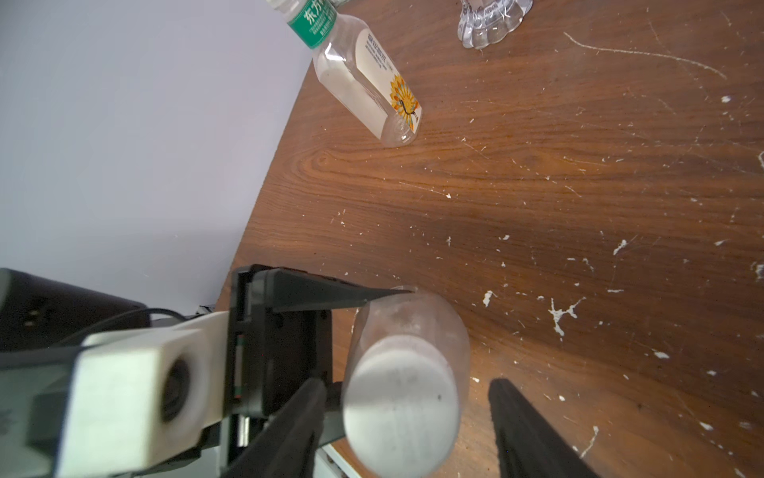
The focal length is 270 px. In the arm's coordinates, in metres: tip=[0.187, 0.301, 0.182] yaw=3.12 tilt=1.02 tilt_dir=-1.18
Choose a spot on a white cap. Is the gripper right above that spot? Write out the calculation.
White cap: at (401, 410)
Going straight down, the gripper lands at: (397, 393)
Offset right in the image ≈ 0.006 m
Offset up in the image ≈ -0.004 m
Image right, in the arm's axes = (cos(yaw), sin(yaw)) = (cos(3.12), sin(3.12)) = (-1.000, 0.022)
Image up, in the arm's axes = (-sin(yaw), cos(yaw)) = (-0.022, -1.000)
Move = offset right * image right + offset up * image up = 0.006 * (-1.000, 0.022) + (-0.004) * (-0.022, -1.000) = (-0.006, 0.004) m
Goal = tip + move = (0.187, 0.301) + (-0.006, 0.004) = (0.181, 0.305) m
Length of the move = sqrt((-0.006)^2 + 0.004^2) = 0.007 m
Lined up (within 0.02 m)? 0.007 < 0.02, so yes
